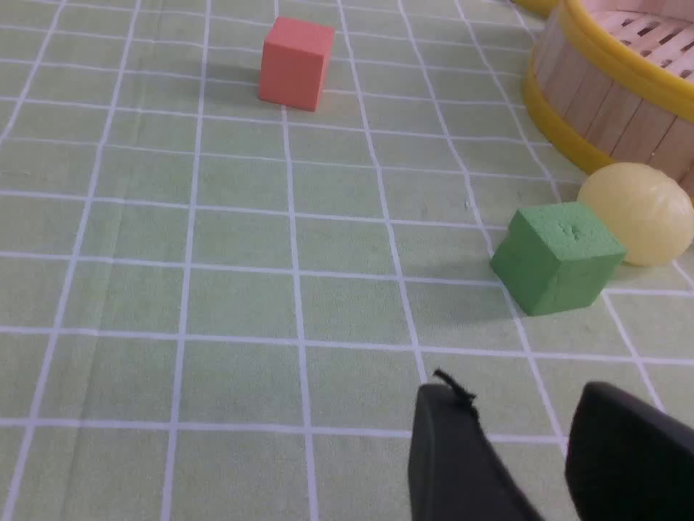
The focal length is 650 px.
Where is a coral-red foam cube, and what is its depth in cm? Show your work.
Pixel: (296, 64)
Edges: (261, 55), (326, 70)
Size in the image = sqrt((326 - 261)^2 + (70 - 55)^2) = 67 px
Physical size ≈ 3.7 cm
Depth = focal length * physical size / size in the image = 650 * 3.7 / 67 = 35.9 cm
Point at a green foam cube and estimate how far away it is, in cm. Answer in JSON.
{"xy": [559, 257], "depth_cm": 26.5}
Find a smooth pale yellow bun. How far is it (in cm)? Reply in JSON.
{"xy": [642, 214], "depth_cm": 29.8}
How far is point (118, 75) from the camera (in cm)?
38.6
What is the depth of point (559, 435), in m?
0.244
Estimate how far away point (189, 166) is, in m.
0.333
